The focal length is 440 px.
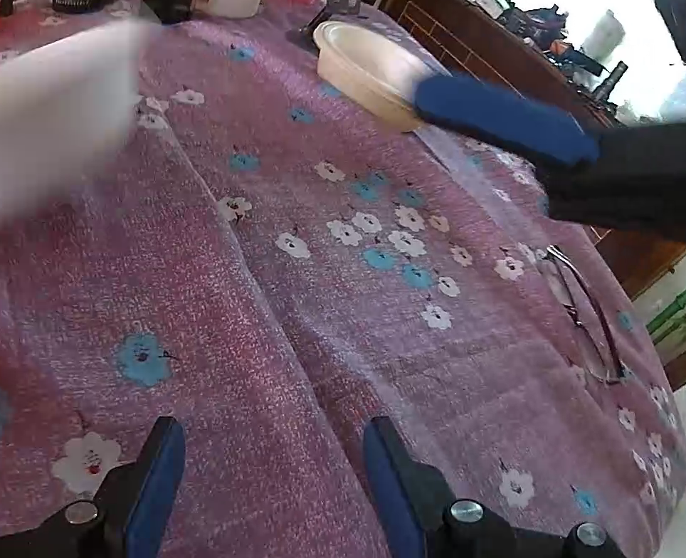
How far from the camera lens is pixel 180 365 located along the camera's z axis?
165 mm

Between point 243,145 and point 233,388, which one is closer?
point 233,388

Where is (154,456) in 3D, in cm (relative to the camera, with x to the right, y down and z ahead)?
(-4.2, 4.0, 8.7)

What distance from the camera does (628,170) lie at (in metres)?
0.11

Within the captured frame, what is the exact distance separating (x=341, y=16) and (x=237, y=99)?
1.291ft

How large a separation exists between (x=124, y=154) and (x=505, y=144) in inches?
8.01

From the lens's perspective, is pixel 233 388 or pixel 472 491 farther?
pixel 472 491

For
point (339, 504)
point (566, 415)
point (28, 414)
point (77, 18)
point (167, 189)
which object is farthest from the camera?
point (77, 18)

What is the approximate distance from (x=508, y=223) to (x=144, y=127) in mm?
315

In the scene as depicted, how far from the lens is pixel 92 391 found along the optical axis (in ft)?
0.46

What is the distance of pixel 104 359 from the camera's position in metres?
0.15

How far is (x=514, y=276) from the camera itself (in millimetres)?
324

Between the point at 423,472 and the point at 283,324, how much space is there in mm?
124

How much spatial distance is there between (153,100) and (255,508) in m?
0.26

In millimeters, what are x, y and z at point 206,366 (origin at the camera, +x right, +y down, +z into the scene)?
(-55, 36, 169)

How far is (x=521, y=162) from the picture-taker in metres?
0.49

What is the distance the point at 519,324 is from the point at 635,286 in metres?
0.87

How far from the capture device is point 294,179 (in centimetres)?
27.5

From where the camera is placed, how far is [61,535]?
5.6 cm

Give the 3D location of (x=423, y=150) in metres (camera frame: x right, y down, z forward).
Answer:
(0.076, -0.117, 0.386)

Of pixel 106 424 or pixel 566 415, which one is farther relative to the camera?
pixel 566 415

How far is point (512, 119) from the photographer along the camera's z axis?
0.363ft

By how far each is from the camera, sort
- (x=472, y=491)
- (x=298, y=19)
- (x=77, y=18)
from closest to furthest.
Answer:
(x=472, y=491)
(x=77, y=18)
(x=298, y=19)
